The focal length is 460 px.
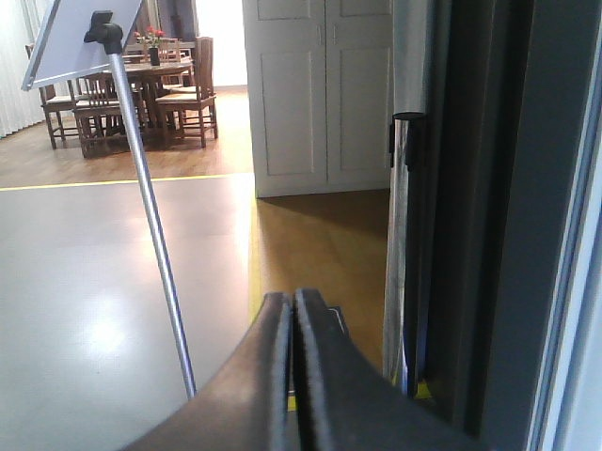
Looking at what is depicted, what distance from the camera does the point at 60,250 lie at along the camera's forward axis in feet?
8.19

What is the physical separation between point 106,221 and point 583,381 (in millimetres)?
2830

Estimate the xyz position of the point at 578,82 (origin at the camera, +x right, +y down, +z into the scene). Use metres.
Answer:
(0.161, -0.068, 0.262)

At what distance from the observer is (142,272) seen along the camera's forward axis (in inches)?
86.26

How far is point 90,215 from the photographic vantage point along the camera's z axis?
2937mm

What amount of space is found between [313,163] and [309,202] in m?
0.27

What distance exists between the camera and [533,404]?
1.093 feet

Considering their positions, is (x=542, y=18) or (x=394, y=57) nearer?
(x=542, y=18)

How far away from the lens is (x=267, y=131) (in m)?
2.89

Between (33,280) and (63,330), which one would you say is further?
(33,280)

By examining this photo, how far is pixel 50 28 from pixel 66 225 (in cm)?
236.6

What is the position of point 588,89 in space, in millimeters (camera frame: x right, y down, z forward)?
(166, -64, 259)

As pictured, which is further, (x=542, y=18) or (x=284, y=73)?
(x=284, y=73)

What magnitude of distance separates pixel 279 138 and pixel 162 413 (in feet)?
6.19

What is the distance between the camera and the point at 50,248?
253.2cm

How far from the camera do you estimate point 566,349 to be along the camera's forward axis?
31.3cm

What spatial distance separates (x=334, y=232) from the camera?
247.1cm

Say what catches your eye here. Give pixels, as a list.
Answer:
- door (471,188)
